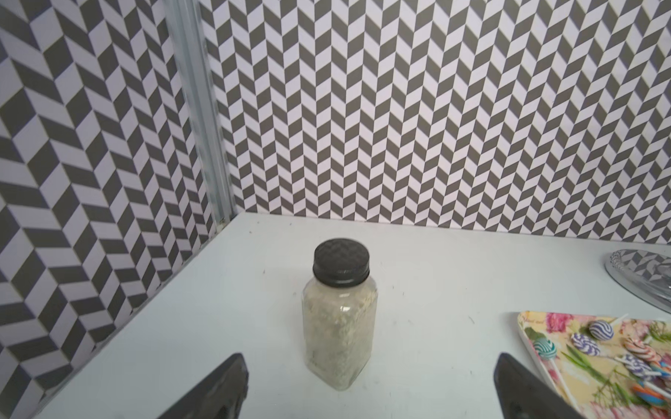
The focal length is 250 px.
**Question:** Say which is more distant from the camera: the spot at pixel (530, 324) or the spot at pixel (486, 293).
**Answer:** The spot at pixel (486, 293) sits farther back.

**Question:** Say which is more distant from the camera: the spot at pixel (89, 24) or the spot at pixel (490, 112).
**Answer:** The spot at pixel (490, 112) sits farther back.

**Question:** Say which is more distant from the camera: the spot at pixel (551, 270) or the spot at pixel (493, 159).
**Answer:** The spot at pixel (493, 159) sits farther back.

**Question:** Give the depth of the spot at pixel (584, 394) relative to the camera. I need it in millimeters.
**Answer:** About 208 mm.

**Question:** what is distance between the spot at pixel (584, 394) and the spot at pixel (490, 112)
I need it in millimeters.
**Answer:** ~384 mm

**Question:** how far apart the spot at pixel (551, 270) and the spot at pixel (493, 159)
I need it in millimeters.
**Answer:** About 201 mm, straight-line.

